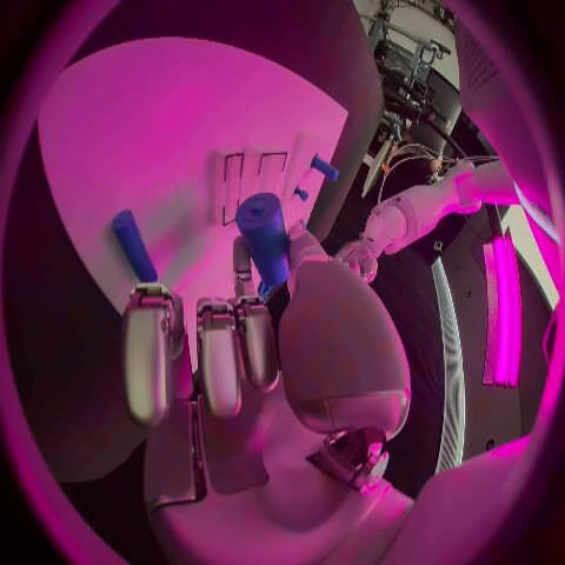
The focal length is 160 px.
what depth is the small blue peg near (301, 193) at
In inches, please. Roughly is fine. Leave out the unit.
9

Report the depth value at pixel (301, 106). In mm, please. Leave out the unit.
140

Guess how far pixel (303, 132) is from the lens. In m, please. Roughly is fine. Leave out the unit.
0.17

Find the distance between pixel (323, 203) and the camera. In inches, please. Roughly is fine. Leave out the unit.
16

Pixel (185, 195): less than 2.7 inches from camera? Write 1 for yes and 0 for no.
0

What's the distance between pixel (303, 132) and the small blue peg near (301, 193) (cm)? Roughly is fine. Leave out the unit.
7

